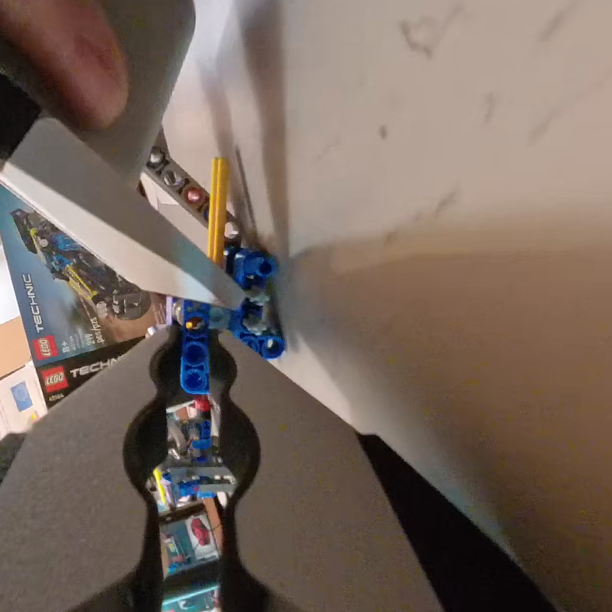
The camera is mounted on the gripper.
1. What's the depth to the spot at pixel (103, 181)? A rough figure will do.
11 cm
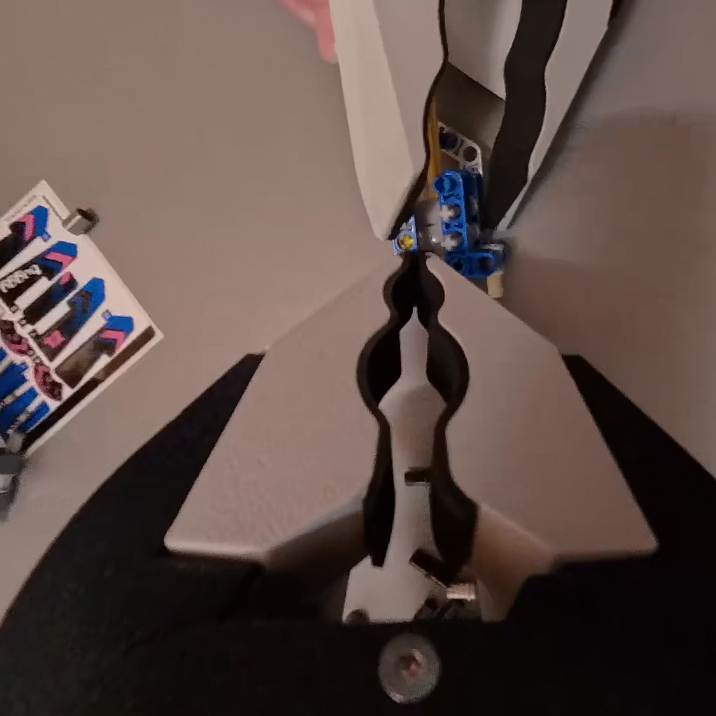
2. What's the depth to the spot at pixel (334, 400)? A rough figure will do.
9 cm
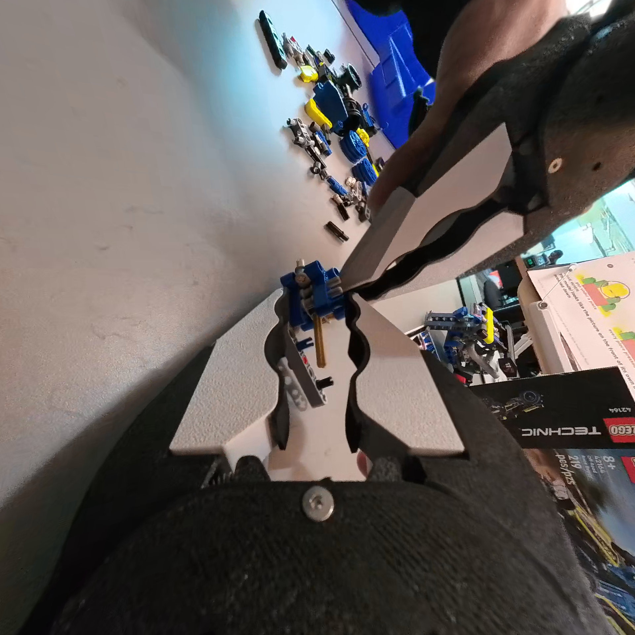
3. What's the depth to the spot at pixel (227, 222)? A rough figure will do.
15 cm
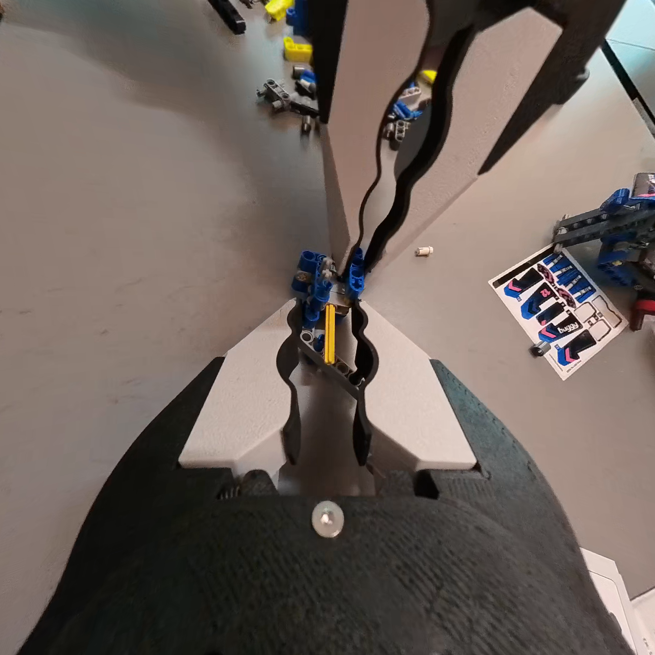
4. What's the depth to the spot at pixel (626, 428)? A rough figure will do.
17 cm
